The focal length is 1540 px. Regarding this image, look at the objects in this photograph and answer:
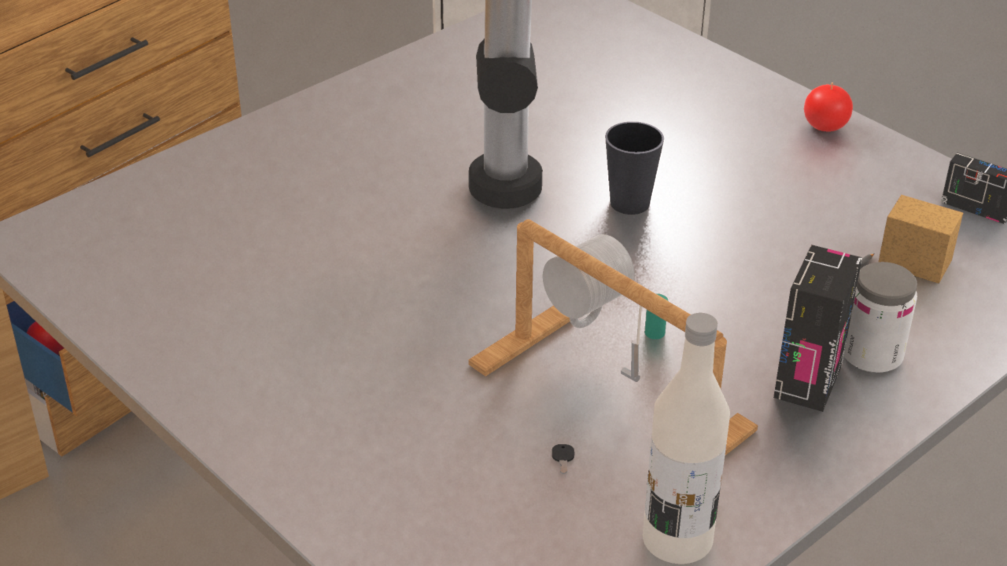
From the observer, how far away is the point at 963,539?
2929mm

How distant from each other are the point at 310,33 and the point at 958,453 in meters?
2.25

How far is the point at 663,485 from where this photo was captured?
1.57 metres

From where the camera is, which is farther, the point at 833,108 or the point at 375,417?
the point at 833,108

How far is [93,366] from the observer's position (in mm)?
1891

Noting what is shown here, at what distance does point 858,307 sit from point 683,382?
40.8cm

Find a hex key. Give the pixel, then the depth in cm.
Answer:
(634,363), 176.5 cm

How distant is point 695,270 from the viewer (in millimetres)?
2032

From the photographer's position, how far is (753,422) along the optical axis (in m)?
1.79

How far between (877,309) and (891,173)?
1.505ft

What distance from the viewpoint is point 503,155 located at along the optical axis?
2.10 meters

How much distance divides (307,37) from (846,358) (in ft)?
9.29

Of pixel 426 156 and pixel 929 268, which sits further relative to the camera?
pixel 426 156

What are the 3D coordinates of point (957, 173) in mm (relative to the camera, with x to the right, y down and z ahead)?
(623, -150, 2116)

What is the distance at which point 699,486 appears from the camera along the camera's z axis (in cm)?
156.3

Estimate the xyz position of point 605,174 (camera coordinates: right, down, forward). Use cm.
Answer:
(14.6, -15.6, 220.6)

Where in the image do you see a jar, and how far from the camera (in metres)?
(881, 317), 1.815 metres

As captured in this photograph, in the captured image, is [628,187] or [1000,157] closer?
[628,187]

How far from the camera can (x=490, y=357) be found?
1.87 m
